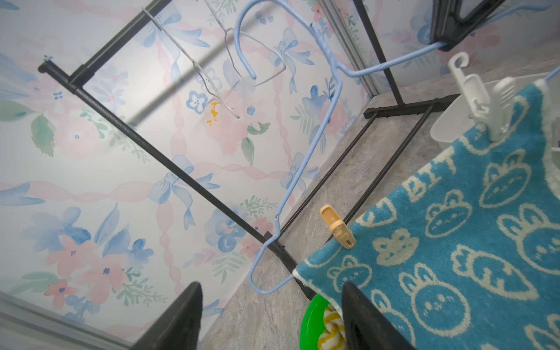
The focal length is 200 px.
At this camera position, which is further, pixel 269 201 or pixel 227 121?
pixel 269 201

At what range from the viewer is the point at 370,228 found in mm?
189

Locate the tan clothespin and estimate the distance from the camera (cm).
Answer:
[338, 227], 17.7 cm

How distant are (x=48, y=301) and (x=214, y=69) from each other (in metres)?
0.69

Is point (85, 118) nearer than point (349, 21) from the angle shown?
Yes

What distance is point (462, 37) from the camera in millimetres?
142

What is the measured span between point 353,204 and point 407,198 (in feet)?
1.21

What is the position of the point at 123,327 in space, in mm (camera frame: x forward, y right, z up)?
(531, -415, -380)

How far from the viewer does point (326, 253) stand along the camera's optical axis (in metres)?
0.20

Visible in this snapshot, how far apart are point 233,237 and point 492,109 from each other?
2.088ft

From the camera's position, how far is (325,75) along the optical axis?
0.78 metres

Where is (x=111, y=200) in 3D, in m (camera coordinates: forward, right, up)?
(0.505, -0.423, -0.054)

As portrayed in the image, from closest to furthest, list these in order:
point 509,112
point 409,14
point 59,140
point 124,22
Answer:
point 509,112 → point 59,140 → point 124,22 → point 409,14

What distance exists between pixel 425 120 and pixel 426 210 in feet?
1.54

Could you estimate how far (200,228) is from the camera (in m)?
0.61

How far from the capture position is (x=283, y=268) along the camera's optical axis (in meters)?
0.56

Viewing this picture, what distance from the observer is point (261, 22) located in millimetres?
652

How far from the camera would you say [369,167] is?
58.2 cm
